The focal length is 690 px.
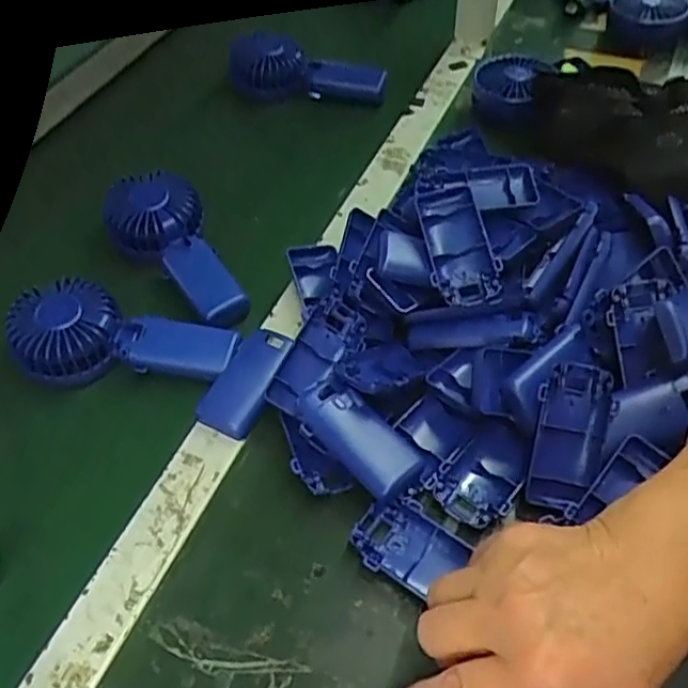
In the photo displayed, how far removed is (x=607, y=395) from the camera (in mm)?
442

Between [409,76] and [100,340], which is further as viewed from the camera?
[409,76]

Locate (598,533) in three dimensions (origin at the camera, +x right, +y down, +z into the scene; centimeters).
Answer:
(11.8, 8.8, 31.9)

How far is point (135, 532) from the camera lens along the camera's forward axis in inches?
17.41

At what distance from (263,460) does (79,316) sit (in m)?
0.180

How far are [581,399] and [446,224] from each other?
0.154 m

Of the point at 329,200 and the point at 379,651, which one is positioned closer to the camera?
the point at 379,651

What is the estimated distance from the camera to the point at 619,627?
0.952ft

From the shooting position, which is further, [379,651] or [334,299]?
[334,299]

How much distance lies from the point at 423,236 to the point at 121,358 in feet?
0.805

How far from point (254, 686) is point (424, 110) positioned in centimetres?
50.7

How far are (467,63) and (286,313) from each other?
0.335 m

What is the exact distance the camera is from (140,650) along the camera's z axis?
1.326 feet

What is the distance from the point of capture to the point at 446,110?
645mm

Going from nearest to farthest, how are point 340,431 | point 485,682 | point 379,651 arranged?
1. point 485,682
2. point 379,651
3. point 340,431

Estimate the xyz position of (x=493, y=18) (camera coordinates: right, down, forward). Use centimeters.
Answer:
(13.8, -30.1, 63.5)

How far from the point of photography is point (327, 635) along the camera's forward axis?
40.5 cm

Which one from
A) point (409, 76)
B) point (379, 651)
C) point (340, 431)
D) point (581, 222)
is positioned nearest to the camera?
point (379, 651)

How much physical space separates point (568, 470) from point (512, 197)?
0.672ft

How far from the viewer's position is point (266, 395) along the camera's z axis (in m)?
0.473

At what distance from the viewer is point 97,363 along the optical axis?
20.53 inches

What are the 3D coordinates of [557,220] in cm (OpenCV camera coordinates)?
(15.9, -9.2, 51.1)

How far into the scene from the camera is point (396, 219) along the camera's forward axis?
53.6 cm
